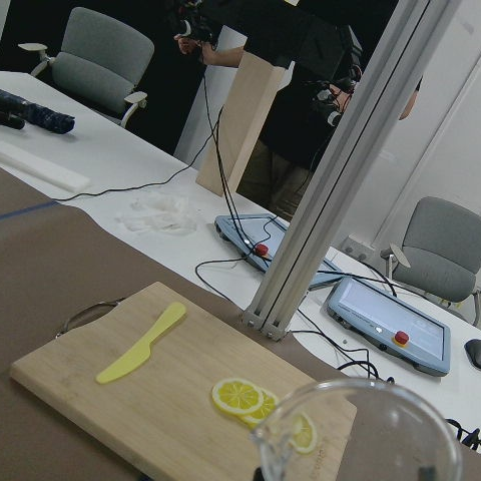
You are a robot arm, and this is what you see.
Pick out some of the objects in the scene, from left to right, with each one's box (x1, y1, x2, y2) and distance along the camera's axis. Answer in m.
1. wooden cutting board: [11, 284, 313, 481], 0.468 m
2. gray office chair: [19, 7, 154, 128], 2.412 m
3. yellow plastic knife: [96, 302, 186, 384], 0.524 m
4. crumpled white tissue: [117, 192, 197, 235], 1.060 m
5. lemon slice: [211, 378, 265, 416], 0.526 m
6. lemon slice: [241, 387, 279, 429], 0.539 m
7. aluminum profile post: [244, 0, 460, 340], 0.519 m
8. lemon slice: [291, 414, 318, 454], 0.180 m

